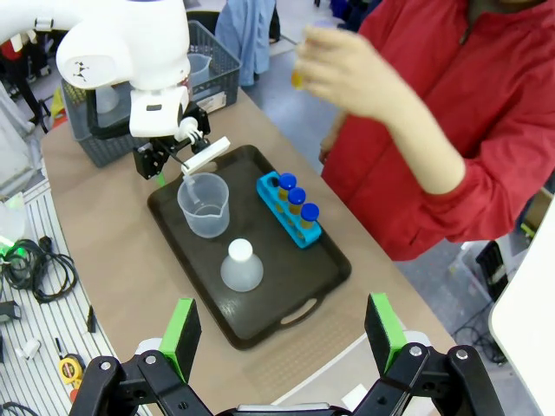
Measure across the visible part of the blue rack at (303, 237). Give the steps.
Physical span ≈ 17.2 cm
Opposite edges: (263, 176), (313, 241)
Span in the image = √((313 − 263)² + (241 − 176)²) = 82 px
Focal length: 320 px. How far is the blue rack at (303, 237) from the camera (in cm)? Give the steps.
Distance = focal length × physical span / span in the image = 320 × 17.2 / 82 = 67.1 cm
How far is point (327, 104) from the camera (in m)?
2.144
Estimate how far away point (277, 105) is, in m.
2.092
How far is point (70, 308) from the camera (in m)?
0.671
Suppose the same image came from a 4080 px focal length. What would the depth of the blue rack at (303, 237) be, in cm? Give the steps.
Distance = focal length × physical span / span in the image = 4080 × 17.2 / 82 = 855.8 cm
